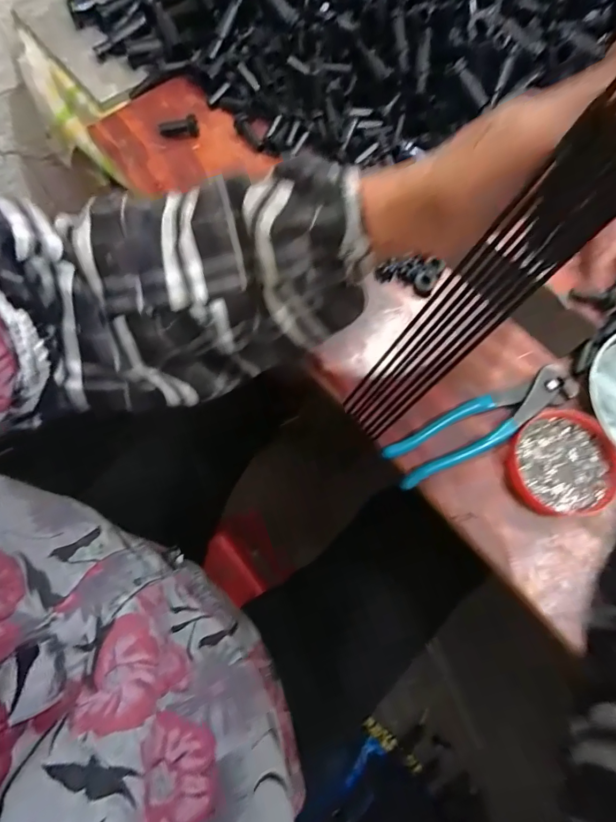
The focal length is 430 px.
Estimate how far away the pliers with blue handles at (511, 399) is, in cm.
34.1
